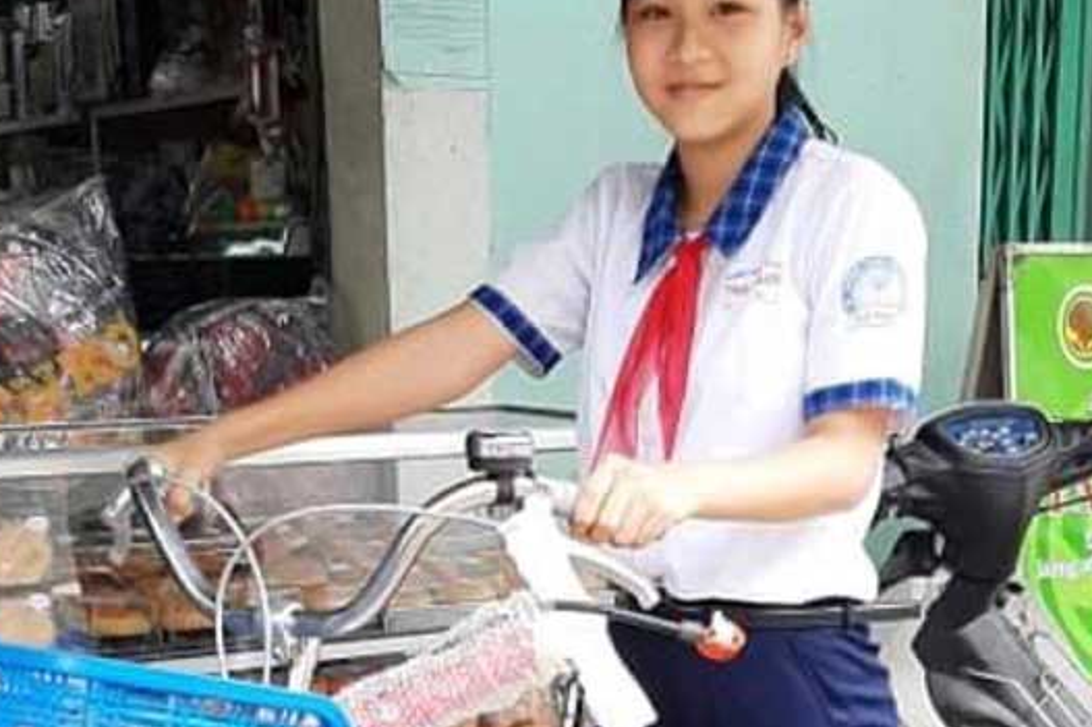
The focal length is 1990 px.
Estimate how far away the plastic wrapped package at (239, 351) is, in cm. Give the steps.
Endpoints: (142, 373), (331, 333)
Physical size ~ 30.8 cm
Size in pixels = sqrt((331 - 142)**2 + (373 - 333)**2) = 193 px
Depth = focal length * physical size / size in pixels = 1990 * 30.8 / 193 = 317.6 cm
